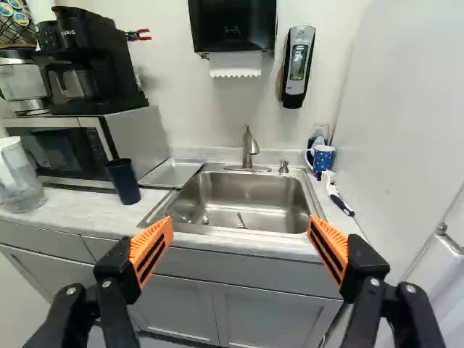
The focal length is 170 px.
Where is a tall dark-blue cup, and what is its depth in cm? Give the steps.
Location: (124, 182)
Opposite edges: (115, 159), (134, 203)
Size in the image = √((134 - 115)² + (203 - 159)²) = 48 px
True size ≈ 18.3 cm
Distance from the camera = focal length × true size / size in the image = 170 × 18.3 / 48 = 64.8 cm
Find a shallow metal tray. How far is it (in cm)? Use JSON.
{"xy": [172, 175], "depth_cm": 89.0}
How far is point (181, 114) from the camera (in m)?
0.957
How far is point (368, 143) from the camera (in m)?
0.531
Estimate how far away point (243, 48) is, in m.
0.597
